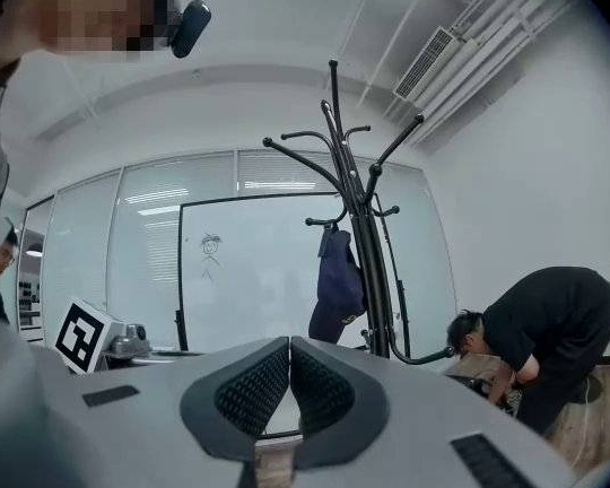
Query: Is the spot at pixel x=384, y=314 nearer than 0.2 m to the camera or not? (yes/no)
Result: No.
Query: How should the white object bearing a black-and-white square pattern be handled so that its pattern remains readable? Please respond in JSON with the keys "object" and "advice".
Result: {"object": "white object with a black-and-white square pattern", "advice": "Hold it by its edges or unmarked sides, and avoid covering or scratching the printed pattern."}
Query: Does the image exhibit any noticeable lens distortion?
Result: Yes, the image shows pronounced wide-angle distortion, with straight lines in the room appearing curved.
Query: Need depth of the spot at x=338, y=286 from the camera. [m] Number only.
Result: 0.31
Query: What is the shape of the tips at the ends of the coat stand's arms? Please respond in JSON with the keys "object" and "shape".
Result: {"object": "coat stand arm tips", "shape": "round"}
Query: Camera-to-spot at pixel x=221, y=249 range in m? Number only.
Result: 0.80
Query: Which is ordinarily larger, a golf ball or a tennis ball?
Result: A tennis ball.
